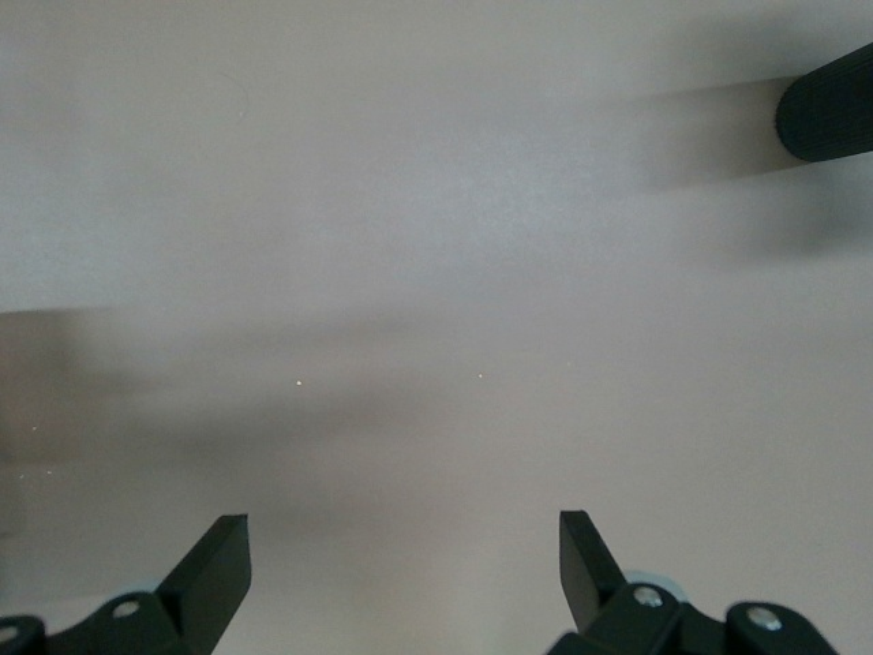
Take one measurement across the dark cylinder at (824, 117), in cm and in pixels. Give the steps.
Physical size ≈ 9.0 cm
Edges: (824, 66), (824, 160)
Size in the image = 160 - 66 = 94 px
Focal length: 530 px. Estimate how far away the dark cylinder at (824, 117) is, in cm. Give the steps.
Distance from the camera = focal length · physical size / size in the image = 530 · 9.0 / 94 = 50.7 cm
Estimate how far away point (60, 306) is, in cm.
58.9
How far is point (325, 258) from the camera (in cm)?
58.7
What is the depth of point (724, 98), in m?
0.571
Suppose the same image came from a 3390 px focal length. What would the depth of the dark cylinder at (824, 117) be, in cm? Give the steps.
Distance from the camera = focal length · physical size / size in the image = 3390 · 9.0 / 94 = 324.6 cm
